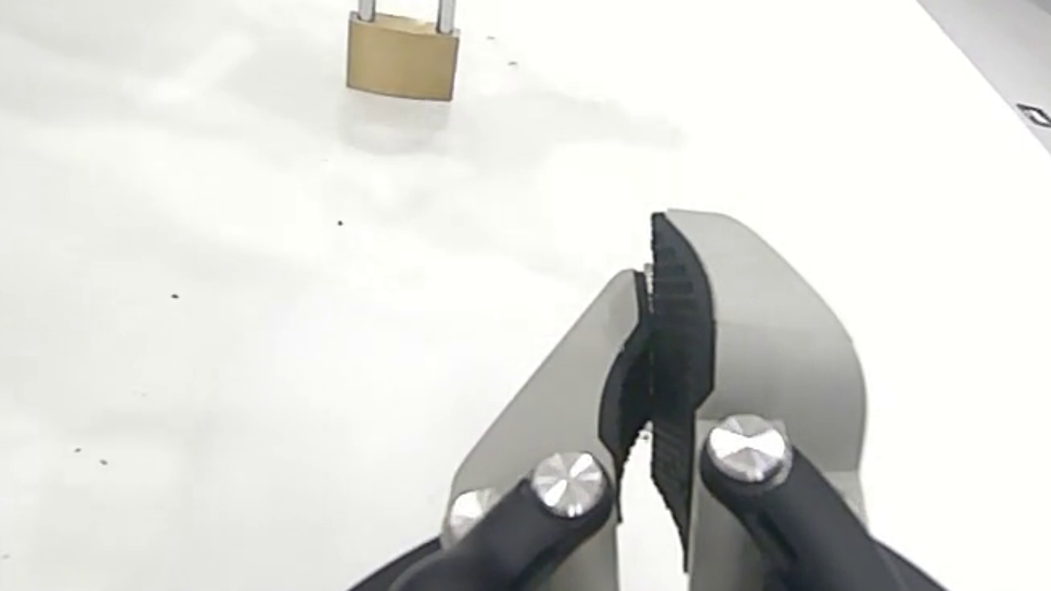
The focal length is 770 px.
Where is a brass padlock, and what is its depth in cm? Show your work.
Pixel: (393, 58)
Endpoints: (350, 19), (455, 27)
Span in pixels = sqrt((455 - 350)^2 + (27 - 19)^2) = 105 px
Physical span ≈ 4.3 cm
Depth = focal length * physical span / span in pixels = 770 * 4.3 / 105 = 31.5 cm
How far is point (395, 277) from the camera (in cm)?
25.7
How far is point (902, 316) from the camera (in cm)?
32.3
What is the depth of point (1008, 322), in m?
0.343
